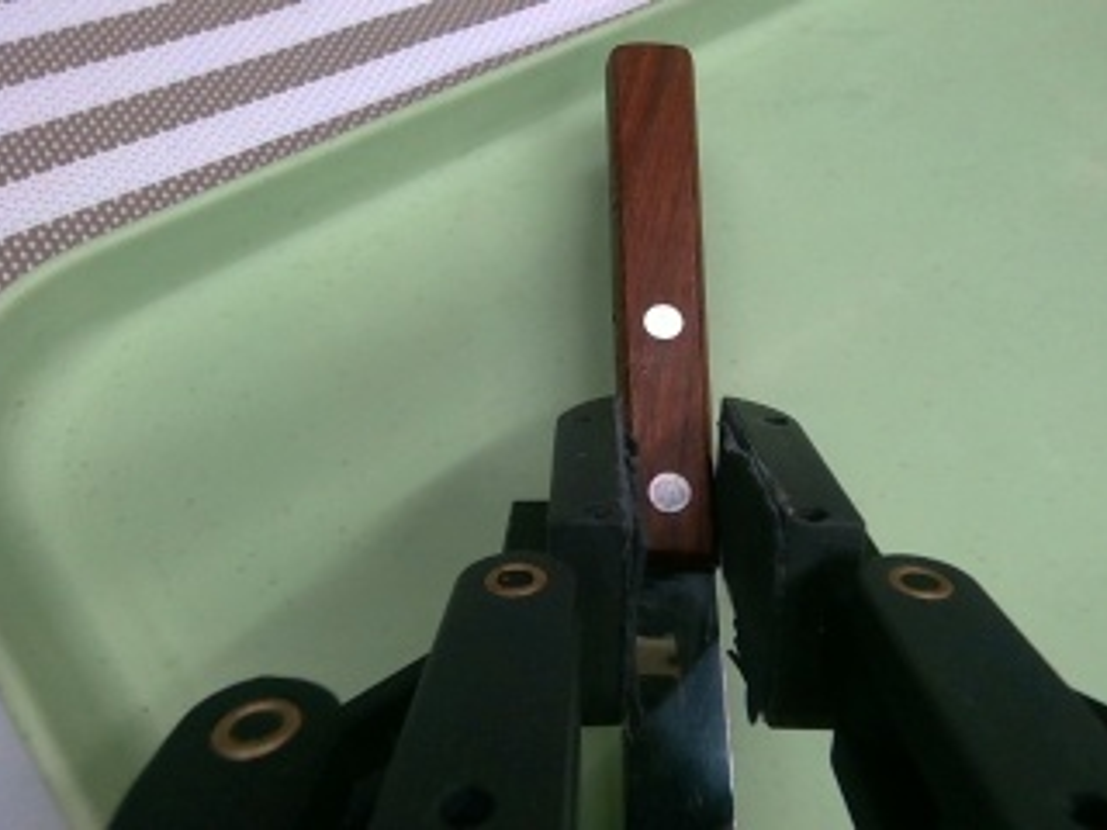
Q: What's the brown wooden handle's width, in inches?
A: 0.4 inches
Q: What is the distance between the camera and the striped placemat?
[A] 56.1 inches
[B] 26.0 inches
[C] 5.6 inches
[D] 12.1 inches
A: C
